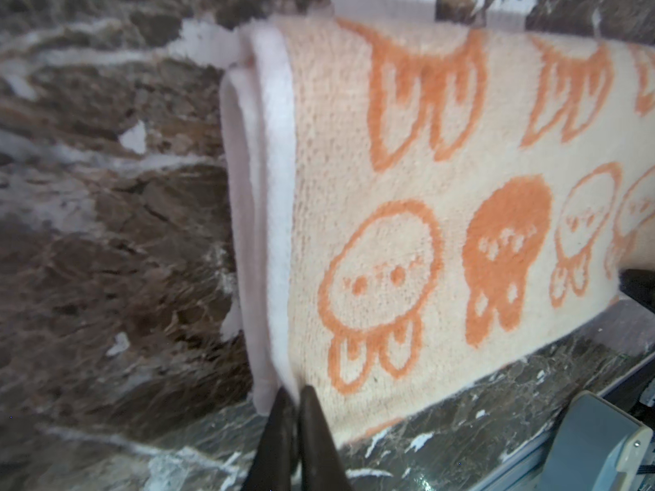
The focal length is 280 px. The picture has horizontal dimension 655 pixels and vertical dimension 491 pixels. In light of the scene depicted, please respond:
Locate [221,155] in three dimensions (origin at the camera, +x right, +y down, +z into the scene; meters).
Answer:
(-0.028, -0.022, 0.070)

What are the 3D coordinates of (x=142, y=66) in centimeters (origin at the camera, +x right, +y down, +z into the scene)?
(-4.1, -3.7, 5.7)

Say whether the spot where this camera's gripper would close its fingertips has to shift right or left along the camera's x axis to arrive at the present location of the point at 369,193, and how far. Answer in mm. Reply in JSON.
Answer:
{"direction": "right", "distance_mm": 23}

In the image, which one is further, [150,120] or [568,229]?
[568,229]

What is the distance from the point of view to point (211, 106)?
0.216 feet

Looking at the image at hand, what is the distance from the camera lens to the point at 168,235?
0.226 ft

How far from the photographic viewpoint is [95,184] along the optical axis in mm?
58

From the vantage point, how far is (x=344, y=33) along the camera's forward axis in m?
0.060

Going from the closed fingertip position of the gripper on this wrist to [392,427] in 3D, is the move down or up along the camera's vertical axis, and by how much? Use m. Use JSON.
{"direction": "down", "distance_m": 0.039}

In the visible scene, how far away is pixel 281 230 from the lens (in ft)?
0.219

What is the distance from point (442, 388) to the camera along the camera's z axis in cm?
12.6

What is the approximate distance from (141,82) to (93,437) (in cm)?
9.4

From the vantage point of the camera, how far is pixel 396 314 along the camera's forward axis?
0.328 feet

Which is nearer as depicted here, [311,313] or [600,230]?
[311,313]

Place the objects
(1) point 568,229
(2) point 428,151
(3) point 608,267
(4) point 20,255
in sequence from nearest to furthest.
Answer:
(4) point 20,255 → (2) point 428,151 → (1) point 568,229 → (3) point 608,267

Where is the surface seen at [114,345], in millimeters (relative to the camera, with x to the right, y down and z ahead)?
(-60, 26, 70)

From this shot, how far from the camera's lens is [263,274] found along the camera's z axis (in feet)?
0.233

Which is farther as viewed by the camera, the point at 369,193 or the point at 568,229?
the point at 568,229

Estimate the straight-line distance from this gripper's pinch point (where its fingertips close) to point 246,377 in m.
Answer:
0.018

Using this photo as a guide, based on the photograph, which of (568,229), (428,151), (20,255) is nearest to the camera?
(20,255)

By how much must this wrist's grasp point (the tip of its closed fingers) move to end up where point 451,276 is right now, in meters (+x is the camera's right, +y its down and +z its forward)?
(0.058, -0.040, 0.016)

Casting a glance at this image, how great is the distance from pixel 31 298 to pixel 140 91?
0.053 meters

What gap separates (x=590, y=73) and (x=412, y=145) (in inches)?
3.10

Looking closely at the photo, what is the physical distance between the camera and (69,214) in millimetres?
57

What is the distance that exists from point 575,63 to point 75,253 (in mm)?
158

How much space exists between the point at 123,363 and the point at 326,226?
68 millimetres
